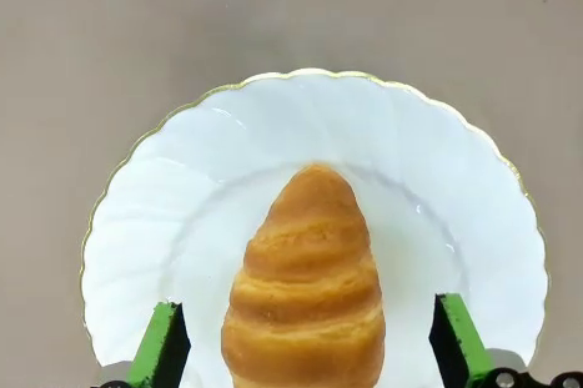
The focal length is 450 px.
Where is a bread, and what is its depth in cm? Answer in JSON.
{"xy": [305, 308], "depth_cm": 16.4}
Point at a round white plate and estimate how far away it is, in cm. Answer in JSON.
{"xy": [187, 202], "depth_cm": 19.3}
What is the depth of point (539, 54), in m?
0.179
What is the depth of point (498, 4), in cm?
17.7
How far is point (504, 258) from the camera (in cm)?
18.5
